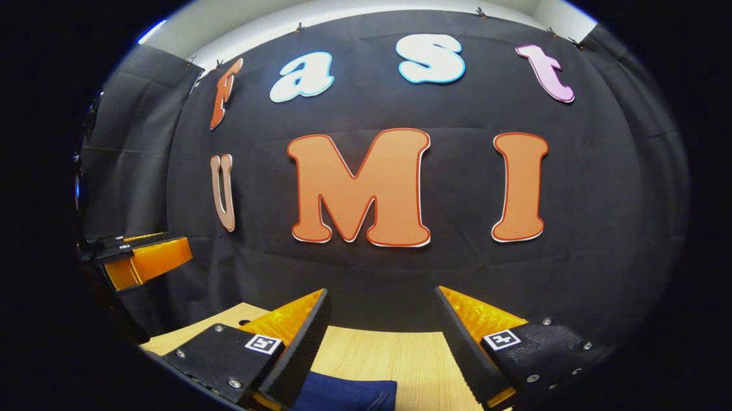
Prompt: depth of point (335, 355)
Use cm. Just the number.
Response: 44.2

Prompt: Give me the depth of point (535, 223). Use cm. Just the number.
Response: 39.4

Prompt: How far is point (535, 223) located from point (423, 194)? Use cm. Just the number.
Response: 31.1

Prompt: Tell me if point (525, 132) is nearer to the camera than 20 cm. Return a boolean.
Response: False

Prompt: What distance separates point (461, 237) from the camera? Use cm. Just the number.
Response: 44.3

